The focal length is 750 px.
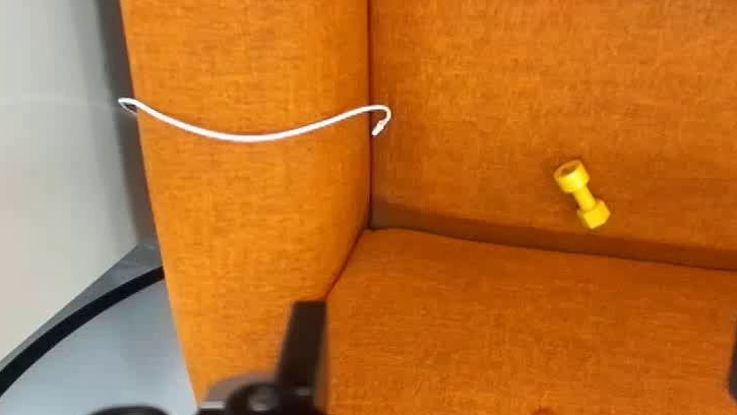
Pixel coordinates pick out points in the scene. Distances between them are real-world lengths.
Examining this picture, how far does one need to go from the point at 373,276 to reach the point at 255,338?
12.7cm

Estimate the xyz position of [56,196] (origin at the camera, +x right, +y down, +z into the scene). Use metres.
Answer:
(-0.265, -0.009, 0.649)

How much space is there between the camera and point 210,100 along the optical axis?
616 mm

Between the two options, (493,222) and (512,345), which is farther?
(493,222)

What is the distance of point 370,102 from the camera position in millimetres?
724

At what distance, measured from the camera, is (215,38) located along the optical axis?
0.591 m

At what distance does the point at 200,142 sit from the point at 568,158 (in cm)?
33.4

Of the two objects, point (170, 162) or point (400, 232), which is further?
point (400, 232)

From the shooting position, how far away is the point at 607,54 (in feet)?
2.132

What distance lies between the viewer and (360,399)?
587 millimetres

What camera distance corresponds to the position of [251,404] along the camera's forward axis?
113 mm

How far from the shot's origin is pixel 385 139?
0.729 m

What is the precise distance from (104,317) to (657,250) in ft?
2.500

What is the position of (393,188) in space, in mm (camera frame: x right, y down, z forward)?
(26, -19, 749)

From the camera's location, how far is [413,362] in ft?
2.018

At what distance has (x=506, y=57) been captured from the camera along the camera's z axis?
67.1 cm

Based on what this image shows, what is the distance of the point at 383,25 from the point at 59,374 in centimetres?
64.9

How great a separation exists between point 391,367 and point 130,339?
55.5 cm

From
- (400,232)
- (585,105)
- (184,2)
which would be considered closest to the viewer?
(184,2)

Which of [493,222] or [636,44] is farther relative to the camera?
[493,222]

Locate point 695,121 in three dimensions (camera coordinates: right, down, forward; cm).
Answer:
(29.1, -7.6, 65.5)

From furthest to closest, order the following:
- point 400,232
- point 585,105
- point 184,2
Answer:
point 400,232 > point 585,105 > point 184,2

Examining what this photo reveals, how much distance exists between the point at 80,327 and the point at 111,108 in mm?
468
